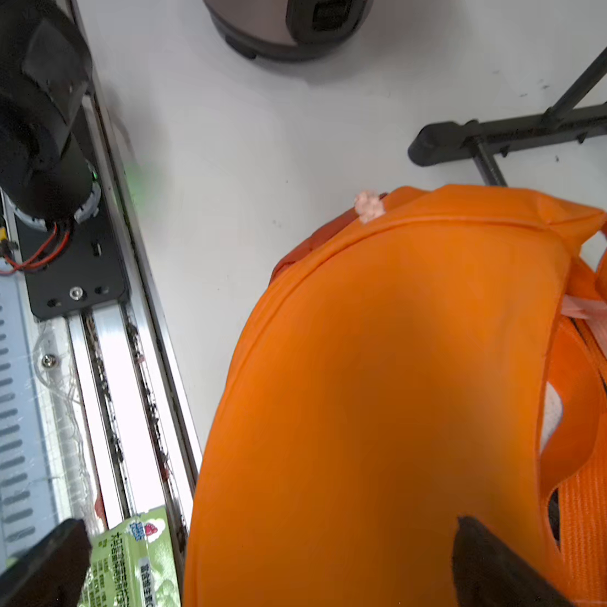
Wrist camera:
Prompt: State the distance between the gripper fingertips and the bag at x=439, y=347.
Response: The distance separating the bag at x=439, y=347 from the fingertips is 13.9 cm.

